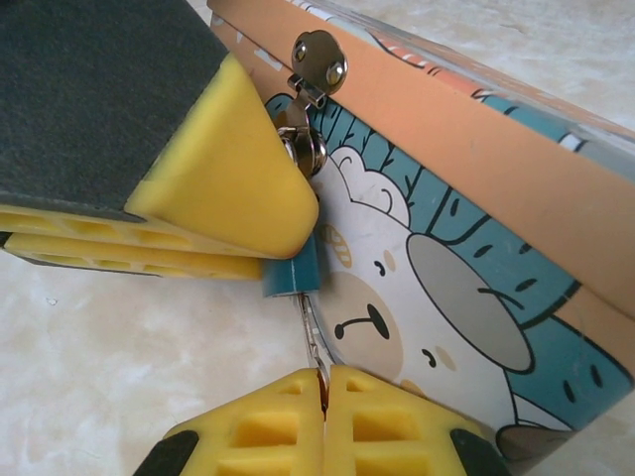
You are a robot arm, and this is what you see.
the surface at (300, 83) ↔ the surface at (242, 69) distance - 1.2 inches
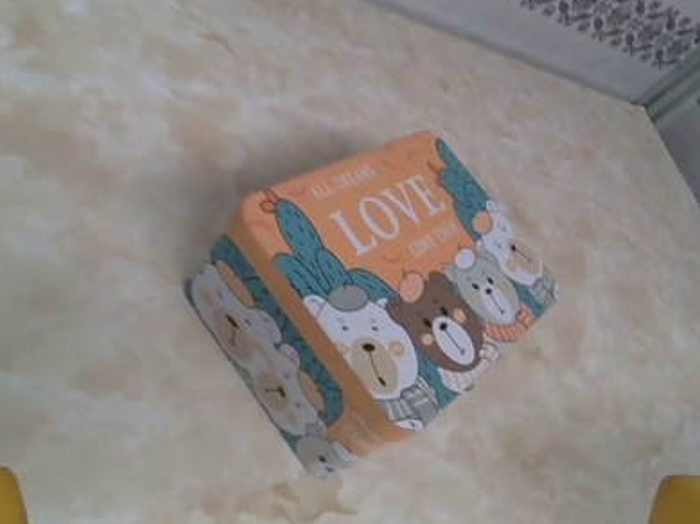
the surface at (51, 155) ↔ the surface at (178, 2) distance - 7.1 inches
